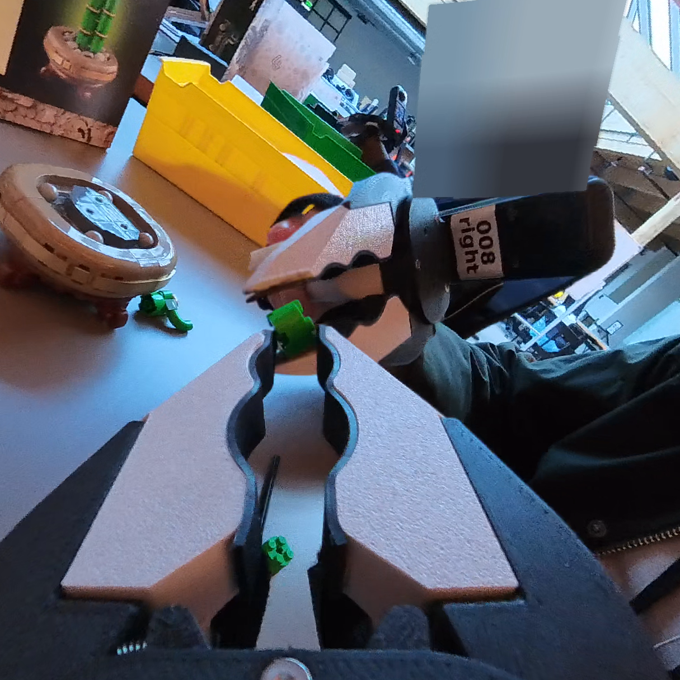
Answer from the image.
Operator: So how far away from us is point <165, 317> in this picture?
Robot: about 32.3 centimeters
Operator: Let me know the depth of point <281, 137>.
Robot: about 67.8 centimeters
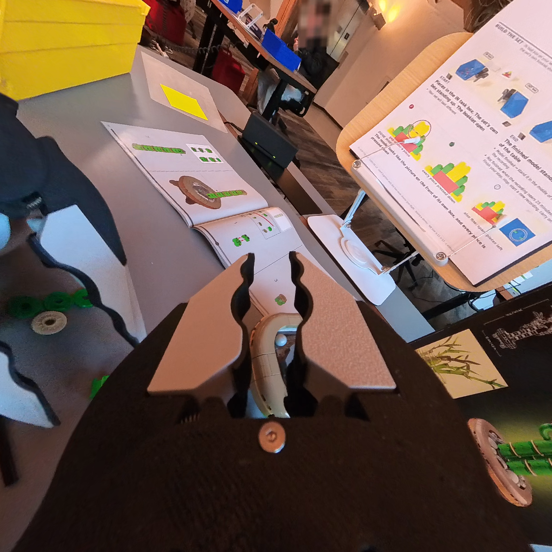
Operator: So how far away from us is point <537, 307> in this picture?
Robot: about 23.5 centimeters
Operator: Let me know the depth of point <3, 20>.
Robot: about 19.6 centimeters
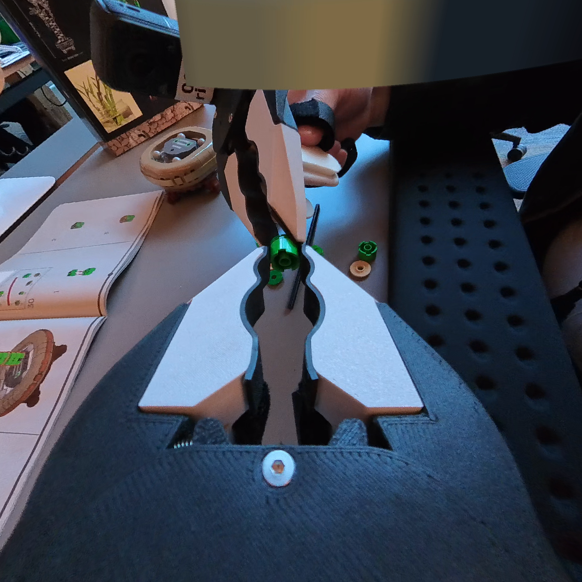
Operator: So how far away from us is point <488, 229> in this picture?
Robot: about 21.8 centimeters
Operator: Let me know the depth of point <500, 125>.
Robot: about 30.0 centimeters
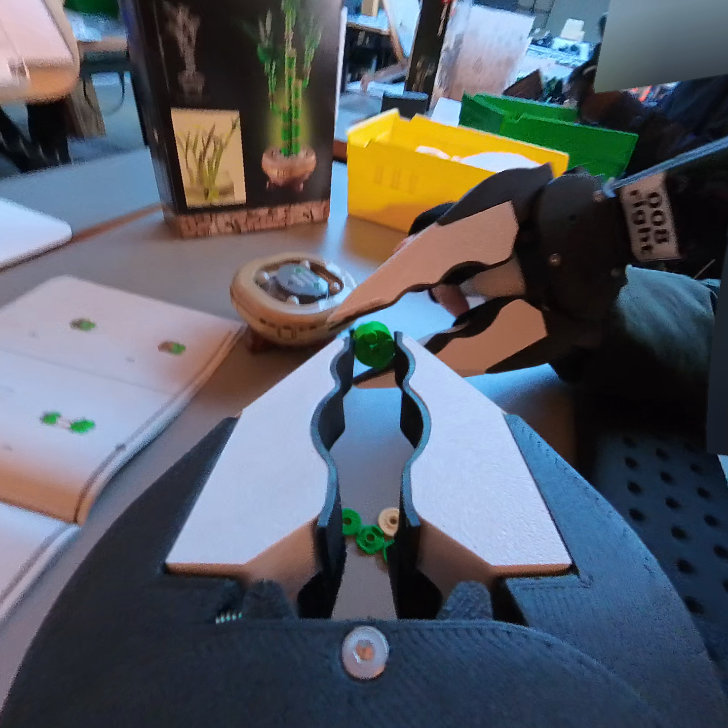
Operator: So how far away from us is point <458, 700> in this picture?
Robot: about 4.4 centimeters
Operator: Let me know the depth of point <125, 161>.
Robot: about 59.8 centimeters
